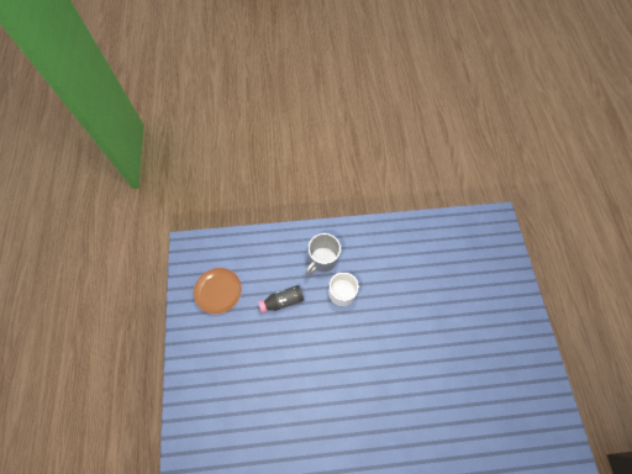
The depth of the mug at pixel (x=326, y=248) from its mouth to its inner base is 9.1 cm.
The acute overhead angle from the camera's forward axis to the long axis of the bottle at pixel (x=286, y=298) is 69°.
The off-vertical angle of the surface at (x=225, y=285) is 90°.
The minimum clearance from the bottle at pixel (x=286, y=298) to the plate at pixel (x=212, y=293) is 5.8 cm.
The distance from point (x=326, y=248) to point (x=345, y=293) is 15.0 cm.
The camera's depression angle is 67°.
